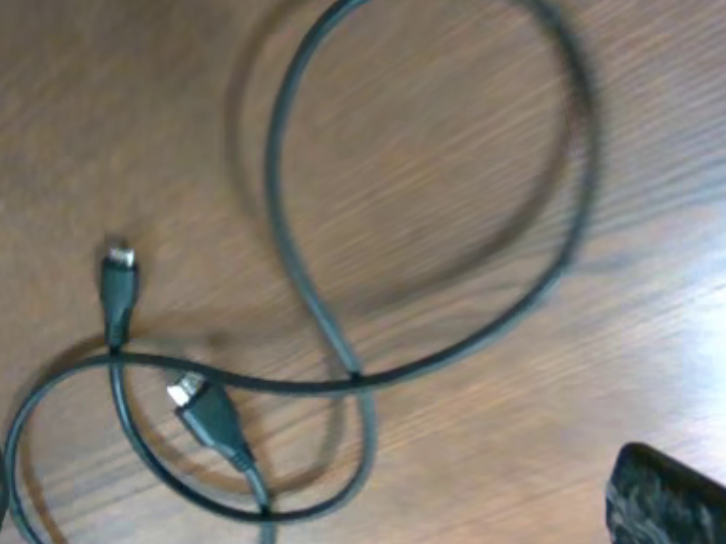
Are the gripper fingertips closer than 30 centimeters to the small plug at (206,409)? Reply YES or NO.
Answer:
YES
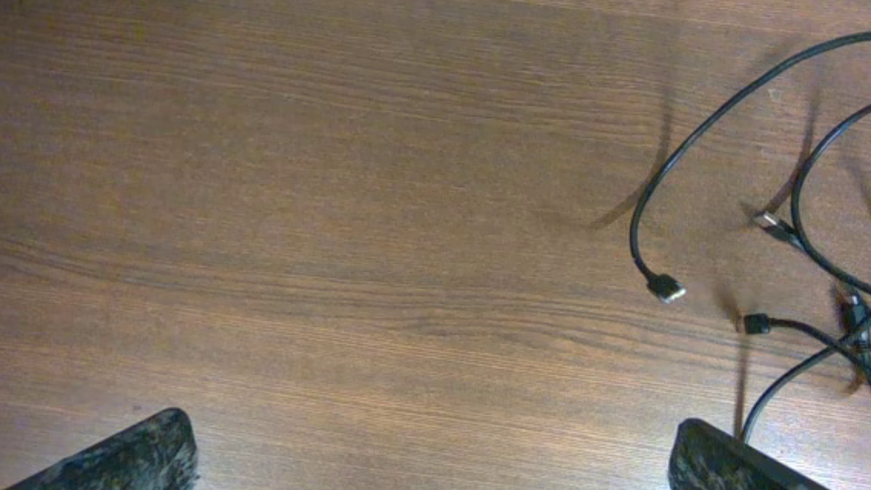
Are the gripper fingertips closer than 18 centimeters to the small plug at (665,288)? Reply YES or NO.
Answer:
NO
